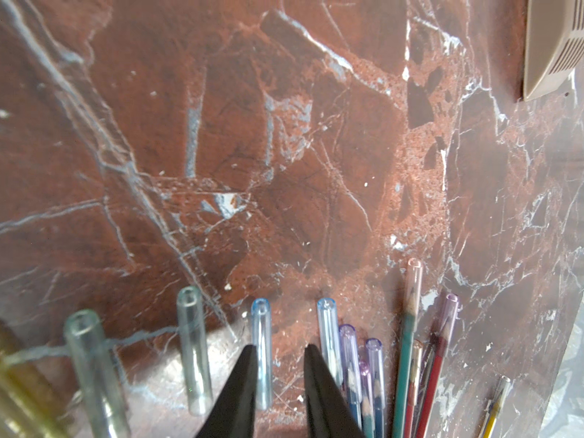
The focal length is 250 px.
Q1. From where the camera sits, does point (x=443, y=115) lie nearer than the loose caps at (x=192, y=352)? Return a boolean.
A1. False

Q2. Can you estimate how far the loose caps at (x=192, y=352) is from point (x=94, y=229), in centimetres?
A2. The straight-line distance between point (x=94, y=229) and the loose caps at (x=192, y=352) is 5.7 centimetres.

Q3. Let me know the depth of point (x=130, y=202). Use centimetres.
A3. In camera coordinates, point (x=130, y=202) has a depth of 7.8 centimetres.

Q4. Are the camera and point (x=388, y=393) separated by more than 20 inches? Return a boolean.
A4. False

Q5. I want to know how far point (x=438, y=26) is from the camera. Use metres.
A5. From the lens, point (x=438, y=26) is about 0.149 metres away.

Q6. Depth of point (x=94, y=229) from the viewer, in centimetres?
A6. From the lens, point (x=94, y=229) is about 7.4 centimetres away.

